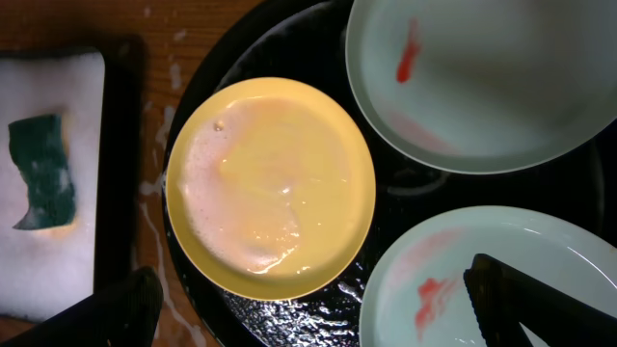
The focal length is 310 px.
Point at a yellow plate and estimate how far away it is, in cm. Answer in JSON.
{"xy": [254, 287], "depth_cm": 26.7}
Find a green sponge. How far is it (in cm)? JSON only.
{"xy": [35, 133], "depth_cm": 31.2}
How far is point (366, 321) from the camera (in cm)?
23.9
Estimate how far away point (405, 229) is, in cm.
24.5
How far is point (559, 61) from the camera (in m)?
0.202
